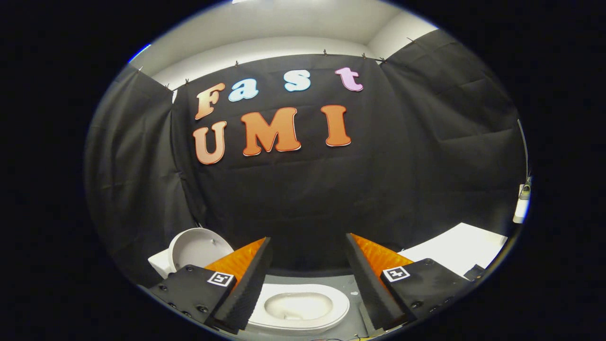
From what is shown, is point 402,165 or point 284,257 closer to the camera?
point 402,165

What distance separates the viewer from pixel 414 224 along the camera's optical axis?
0.950 metres

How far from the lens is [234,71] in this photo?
959mm

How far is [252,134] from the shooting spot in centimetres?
97.1

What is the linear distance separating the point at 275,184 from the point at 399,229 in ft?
3.303

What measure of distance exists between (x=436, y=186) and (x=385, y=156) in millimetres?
506

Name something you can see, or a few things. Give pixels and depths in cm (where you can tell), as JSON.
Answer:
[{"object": "small square black-and-white marker tag", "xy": [221, 278]}, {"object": "round white toilet lid", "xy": [199, 248]}, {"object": "oval seat ring", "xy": [299, 307]}, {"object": "grey floor", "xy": [348, 289]}, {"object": "plain white wall", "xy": [284, 47]}, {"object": "black cloth wall", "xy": [303, 189], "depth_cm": 100.6}]

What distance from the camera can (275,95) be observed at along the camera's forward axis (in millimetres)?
968

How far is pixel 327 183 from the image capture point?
100.1cm

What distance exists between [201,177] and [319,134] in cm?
98.0

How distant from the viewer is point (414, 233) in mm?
946

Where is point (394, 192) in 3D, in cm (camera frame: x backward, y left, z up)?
(-97.4, -61.1, -12.3)

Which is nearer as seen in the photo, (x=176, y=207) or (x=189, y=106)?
(x=176, y=207)

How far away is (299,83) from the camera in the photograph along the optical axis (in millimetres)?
969

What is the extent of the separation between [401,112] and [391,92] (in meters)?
0.230

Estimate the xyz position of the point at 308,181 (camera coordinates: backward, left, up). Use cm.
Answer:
(-100.2, -0.7, -3.5)

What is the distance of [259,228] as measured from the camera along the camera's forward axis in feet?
3.450
